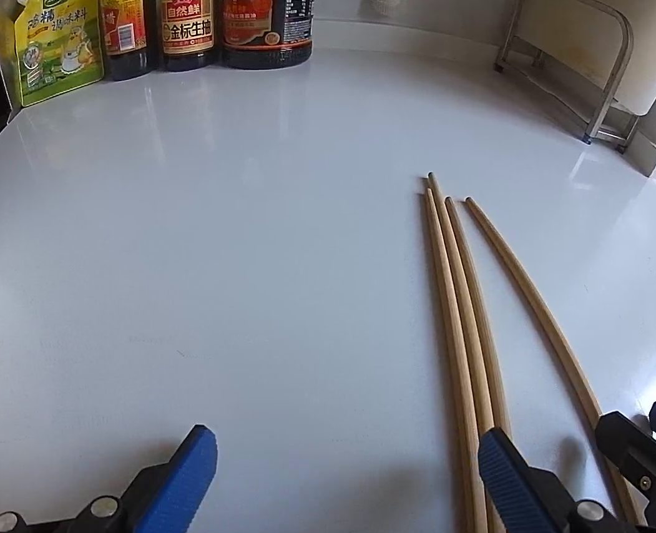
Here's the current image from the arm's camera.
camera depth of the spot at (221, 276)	17.0 centimeters
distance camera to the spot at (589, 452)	12.0 centimeters
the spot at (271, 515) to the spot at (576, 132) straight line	47.5 centimeters
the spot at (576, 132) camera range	36.5 centimeters
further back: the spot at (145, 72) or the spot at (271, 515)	the spot at (145, 72)
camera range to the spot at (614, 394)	13.9 centimeters
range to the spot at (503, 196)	23.8 centimeters
